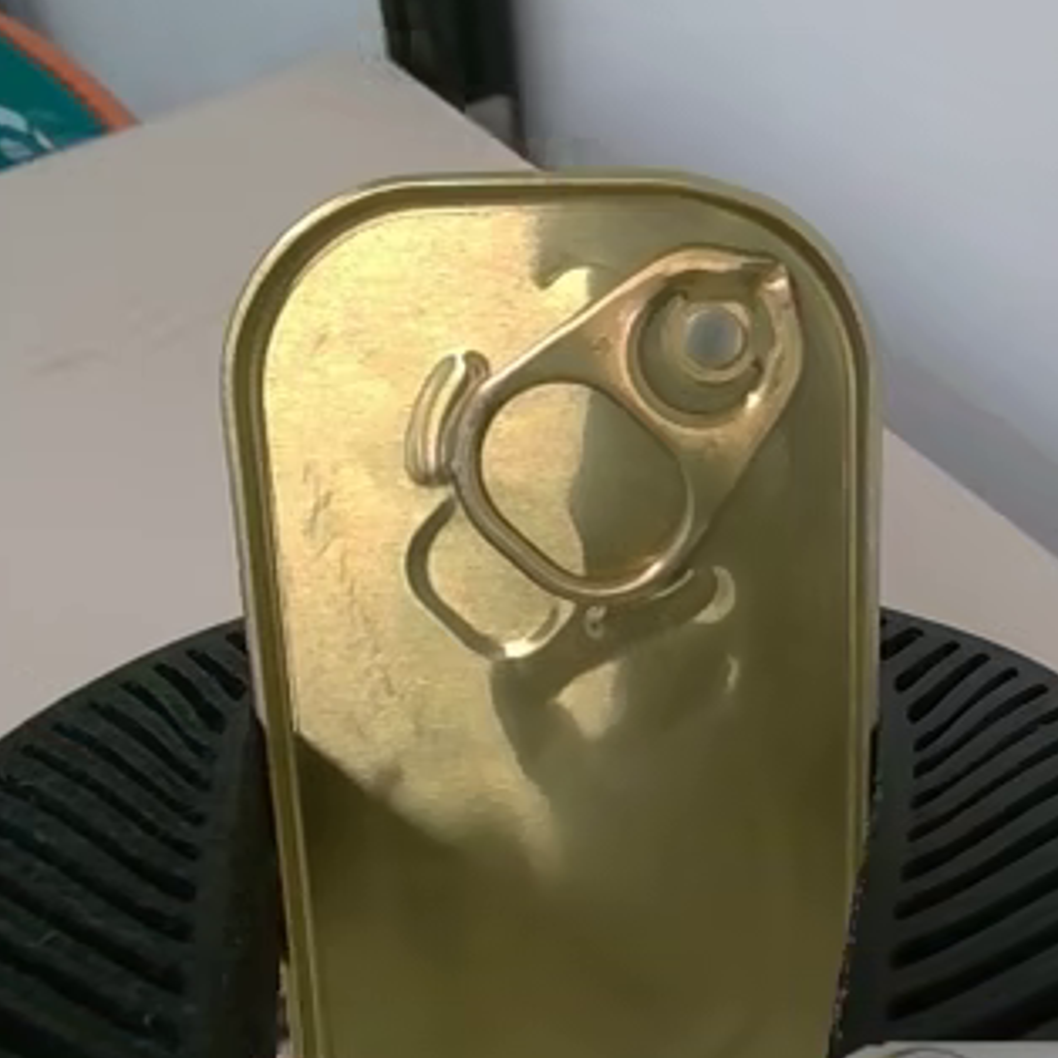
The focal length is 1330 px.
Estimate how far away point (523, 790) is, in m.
0.105
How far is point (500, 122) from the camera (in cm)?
57.6
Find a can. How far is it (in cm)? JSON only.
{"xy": [550, 419], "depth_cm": 10.0}
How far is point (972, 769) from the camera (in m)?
0.097
